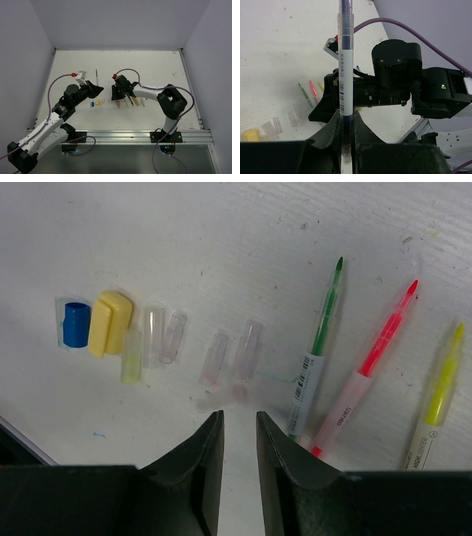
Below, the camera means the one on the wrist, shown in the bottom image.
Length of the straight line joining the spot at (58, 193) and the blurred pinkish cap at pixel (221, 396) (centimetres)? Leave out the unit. 17.2
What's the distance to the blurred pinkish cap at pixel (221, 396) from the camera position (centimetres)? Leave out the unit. 18.4
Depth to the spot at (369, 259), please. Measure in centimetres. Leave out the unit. 12.7
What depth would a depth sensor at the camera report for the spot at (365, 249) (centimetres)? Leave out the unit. 12.6
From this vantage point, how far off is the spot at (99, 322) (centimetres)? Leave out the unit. 18.8
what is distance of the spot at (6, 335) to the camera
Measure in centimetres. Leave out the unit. 27.1
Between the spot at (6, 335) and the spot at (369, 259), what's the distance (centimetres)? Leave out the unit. 31.5
